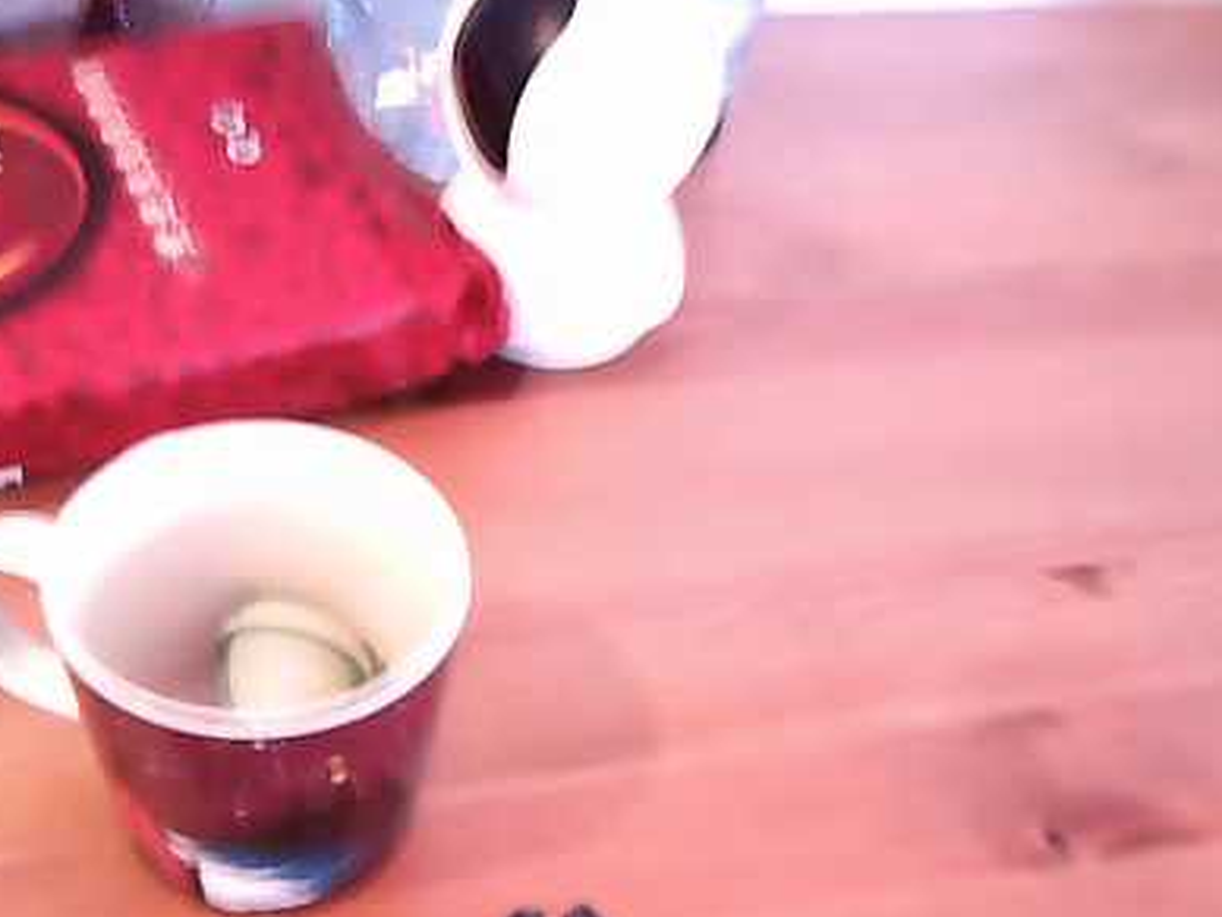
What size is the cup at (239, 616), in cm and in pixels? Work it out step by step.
Real size ~ 9.5 cm
Edge pixels: (107, 465), (408, 809)
Apparent size = sqrt((408 - 107)**2 + (809 - 465)**2) = 457 px
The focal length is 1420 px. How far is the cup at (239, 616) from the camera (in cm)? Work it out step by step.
Distance = focal length * real size / apparent size = 1420 * 9.5 / 457 = 29.5 cm
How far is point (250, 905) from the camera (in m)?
0.31
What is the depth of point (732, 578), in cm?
40.1
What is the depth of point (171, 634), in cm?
31.4
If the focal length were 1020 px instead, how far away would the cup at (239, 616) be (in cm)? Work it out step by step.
Distance = focal length * real size / apparent size = 1020 * 9.5 / 457 = 21.2 cm
